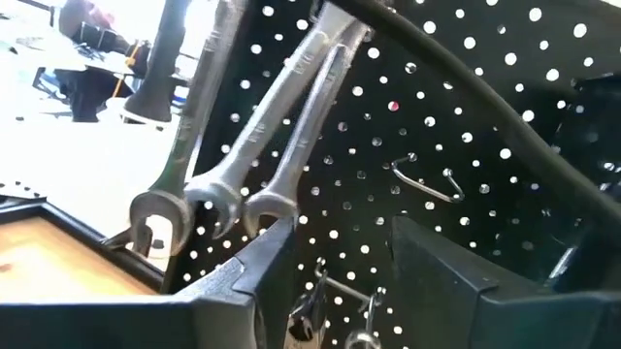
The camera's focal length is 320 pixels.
Point (51, 239) is how far from the camera? Answer: It's roughly 43.7 cm from the lens.
From the viewpoint of this shot, is point (474, 41) under 10 cm away? (yes/no) Answer: no
Point (69, 102) — depth? Answer: Its depth is about 217.4 cm.
For the log: distance between point (349, 142) and point (474, 41)? Answer: Close to 9.8 cm.
Camera distance of point (409, 176)? Answer: It's about 21.7 cm away.
Report the depth value at point (504, 96). Answer: Its depth is about 19.2 cm.
